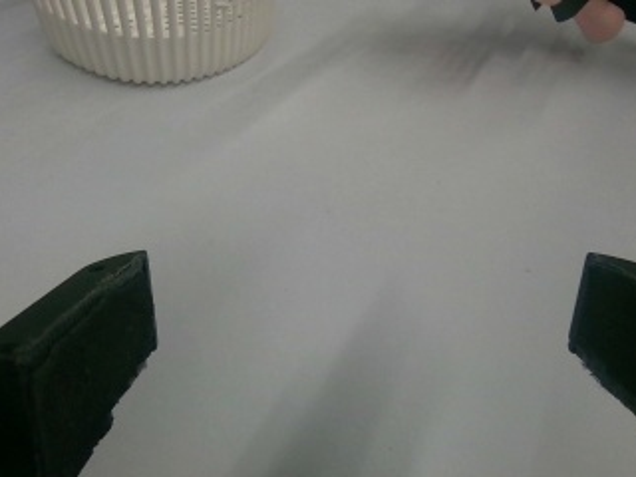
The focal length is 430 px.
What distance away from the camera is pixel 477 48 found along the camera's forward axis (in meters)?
0.37

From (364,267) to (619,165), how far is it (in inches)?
8.35

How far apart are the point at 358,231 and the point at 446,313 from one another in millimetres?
57

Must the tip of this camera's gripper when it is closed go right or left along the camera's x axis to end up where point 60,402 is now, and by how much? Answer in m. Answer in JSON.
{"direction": "left", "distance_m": 0.047}

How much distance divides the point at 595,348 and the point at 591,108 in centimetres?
32.4

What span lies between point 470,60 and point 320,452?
1.058 ft

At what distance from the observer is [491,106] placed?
311mm

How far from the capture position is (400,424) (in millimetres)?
158

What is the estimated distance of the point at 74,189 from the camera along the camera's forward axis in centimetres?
20.3

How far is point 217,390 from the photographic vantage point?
0.16m

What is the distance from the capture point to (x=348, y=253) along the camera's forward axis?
0.671 ft

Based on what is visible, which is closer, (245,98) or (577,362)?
(577,362)

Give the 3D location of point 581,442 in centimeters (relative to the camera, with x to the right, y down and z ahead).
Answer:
(10.2, 7.9, 16.4)

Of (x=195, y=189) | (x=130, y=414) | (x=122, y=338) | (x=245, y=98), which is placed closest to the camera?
(x=122, y=338)

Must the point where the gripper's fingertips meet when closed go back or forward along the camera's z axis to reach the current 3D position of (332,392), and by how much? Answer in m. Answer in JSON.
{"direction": "forward", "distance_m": 0.048}

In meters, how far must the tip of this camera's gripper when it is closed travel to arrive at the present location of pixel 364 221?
0.11

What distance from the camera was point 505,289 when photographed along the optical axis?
8.10 inches

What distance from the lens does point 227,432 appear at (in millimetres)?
147

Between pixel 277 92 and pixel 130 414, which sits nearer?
pixel 130 414

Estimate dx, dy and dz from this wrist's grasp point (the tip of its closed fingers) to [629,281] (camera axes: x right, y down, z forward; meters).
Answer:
(0.043, 0.000, -0.040)

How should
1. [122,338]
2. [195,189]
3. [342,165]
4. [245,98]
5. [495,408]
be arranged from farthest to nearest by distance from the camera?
[245,98] → [342,165] → [195,189] → [495,408] → [122,338]

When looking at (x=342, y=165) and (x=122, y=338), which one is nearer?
(x=122, y=338)

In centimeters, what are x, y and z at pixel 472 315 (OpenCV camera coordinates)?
(6.9, 3.4, 19.3)

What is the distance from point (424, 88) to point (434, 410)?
0.23 metres

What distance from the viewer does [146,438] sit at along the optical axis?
0.468 feet

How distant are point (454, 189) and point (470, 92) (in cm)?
11.4

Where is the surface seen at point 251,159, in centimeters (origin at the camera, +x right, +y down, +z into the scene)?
(-3.6, -4.3, 23.4)
